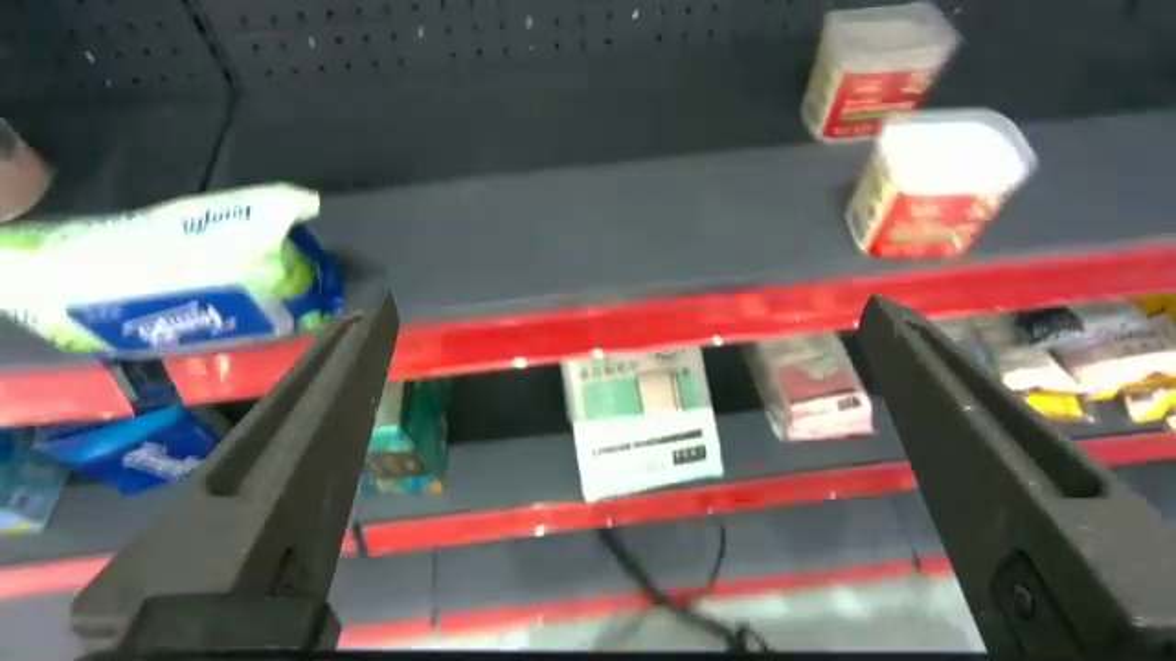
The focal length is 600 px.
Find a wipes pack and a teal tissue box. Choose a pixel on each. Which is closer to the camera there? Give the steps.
Wipes pack: at (193, 272), depth ≈ 32.9 cm
Teal tissue box: at (407, 465), depth ≈ 65.7 cm
Compare the depths: 32.9 < 65.7
Closer to the camera: wipes pack
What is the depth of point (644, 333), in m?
0.42
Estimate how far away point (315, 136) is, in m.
0.52
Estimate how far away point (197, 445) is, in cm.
71.4
